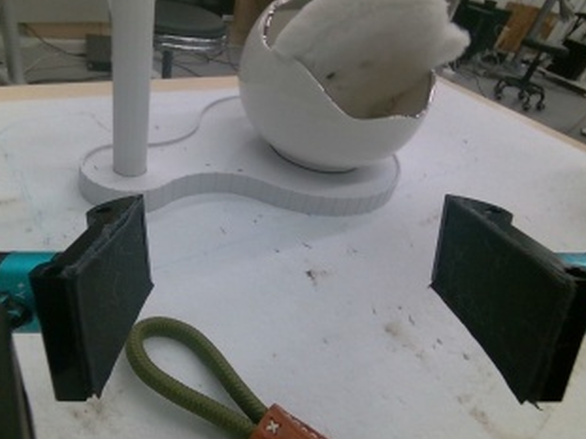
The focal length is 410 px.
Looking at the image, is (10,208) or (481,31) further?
(481,31)

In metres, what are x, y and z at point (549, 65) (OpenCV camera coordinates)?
(2.269, -1.378, 3.824)

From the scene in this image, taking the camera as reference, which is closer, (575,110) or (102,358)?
(102,358)

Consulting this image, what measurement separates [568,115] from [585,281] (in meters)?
4.051

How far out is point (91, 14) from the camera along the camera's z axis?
162.7 centimetres

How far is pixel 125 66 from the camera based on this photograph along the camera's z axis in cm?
20.8

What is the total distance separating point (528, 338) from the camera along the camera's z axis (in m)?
0.079

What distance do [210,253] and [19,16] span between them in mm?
1779

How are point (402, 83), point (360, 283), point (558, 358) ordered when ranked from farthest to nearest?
point (402, 83), point (360, 283), point (558, 358)

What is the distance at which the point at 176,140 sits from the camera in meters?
0.287

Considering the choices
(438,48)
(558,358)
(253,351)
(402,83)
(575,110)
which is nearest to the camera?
(558,358)

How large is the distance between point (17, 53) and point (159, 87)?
152.3cm

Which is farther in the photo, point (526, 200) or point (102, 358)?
point (526, 200)

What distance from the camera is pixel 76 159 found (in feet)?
0.858

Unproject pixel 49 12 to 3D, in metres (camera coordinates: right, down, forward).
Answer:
(-0.960, -0.821, 1.521)

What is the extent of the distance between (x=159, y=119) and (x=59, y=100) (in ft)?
0.297

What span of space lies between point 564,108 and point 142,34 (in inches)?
162.95

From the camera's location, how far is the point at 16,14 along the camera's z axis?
1444 millimetres

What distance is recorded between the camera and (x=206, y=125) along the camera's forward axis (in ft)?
1.048

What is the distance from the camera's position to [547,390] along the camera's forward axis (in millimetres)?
77

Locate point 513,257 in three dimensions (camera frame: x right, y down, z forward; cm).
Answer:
(4.2, 0.7, 8.2)

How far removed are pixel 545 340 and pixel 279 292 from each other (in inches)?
5.99

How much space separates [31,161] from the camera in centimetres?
24.8
